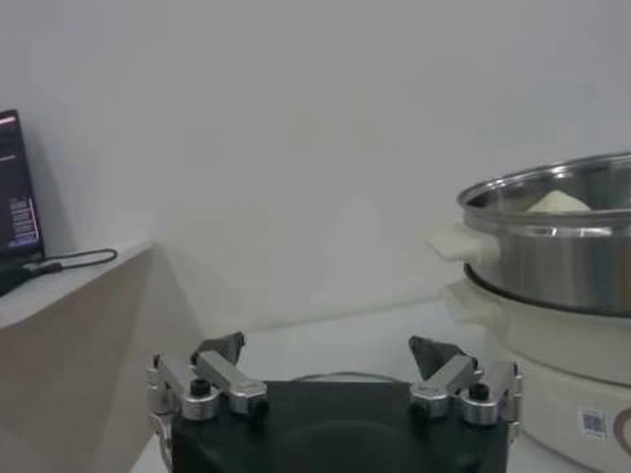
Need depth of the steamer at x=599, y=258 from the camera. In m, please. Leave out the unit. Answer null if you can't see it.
0.289
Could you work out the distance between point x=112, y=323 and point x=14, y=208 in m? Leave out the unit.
0.257
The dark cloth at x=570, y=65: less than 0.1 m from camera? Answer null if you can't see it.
null
